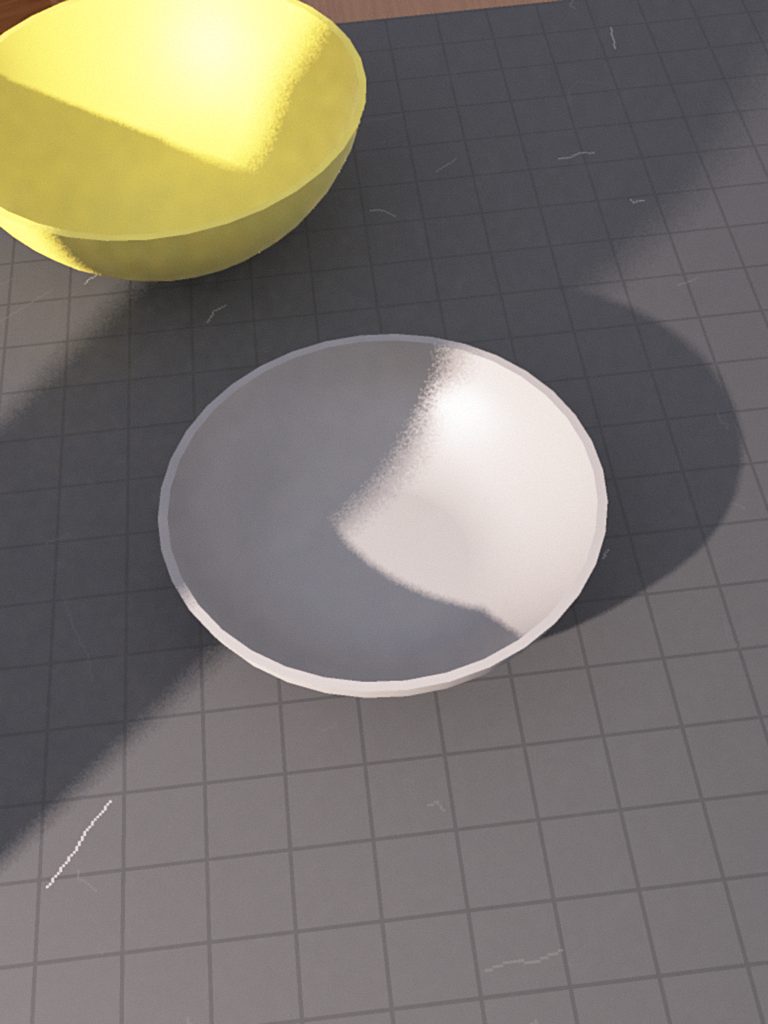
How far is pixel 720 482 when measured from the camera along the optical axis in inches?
18.12

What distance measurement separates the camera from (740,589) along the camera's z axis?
43.3cm

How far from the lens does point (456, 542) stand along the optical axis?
0.445 m

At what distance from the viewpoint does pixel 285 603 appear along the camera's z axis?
43.3cm

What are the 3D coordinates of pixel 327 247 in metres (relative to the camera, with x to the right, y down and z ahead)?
(-0.023, -0.108, 0.542)

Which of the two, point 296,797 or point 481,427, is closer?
point 296,797

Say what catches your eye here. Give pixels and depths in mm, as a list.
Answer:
- bowl (382, 514): 453 mm

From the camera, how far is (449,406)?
46.1cm

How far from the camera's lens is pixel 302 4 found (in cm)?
54.9

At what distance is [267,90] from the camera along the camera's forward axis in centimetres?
57.1

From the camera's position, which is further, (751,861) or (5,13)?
(5,13)

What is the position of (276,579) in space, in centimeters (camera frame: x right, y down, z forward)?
(-3.6, 2.2, 43.9)

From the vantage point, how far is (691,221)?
0.542 m

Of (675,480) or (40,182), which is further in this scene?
(40,182)

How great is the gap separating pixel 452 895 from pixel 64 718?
134 mm

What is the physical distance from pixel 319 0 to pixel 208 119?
1.865 metres

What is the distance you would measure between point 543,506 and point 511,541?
0.016m

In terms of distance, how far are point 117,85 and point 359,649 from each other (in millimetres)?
298
